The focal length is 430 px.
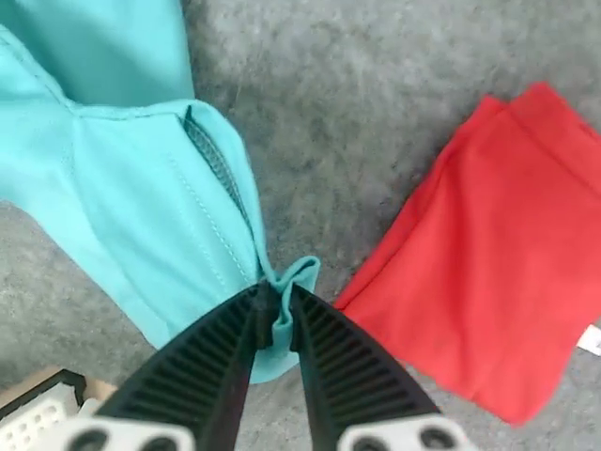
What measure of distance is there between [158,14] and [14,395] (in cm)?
24.2

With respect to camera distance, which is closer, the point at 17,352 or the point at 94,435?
the point at 94,435

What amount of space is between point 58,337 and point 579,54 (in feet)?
1.130

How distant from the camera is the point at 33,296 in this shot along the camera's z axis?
0.248m

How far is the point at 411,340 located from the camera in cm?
25.6

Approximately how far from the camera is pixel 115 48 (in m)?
0.201

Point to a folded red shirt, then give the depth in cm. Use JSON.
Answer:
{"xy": [498, 272], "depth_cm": 23.3}

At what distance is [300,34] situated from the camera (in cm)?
22.2

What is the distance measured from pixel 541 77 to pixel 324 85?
0.124m

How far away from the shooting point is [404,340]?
25.7 centimetres

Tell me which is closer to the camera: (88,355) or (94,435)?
(94,435)

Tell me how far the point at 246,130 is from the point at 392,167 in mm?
86

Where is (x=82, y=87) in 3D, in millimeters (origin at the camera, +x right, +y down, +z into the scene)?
(-103, -64, 205)

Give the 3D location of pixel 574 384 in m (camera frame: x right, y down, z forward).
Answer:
(0.201, 0.118, 0.308)

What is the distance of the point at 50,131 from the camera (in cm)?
19.8

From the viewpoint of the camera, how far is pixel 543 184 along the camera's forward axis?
8.93 inches

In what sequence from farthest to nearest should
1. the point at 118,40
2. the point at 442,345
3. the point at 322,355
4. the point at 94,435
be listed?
the point at 442,345, the point at 118,40, the point at 322,355, the point at 94,435

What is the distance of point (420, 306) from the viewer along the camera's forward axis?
0.801 feet

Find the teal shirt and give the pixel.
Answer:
[123, 188]
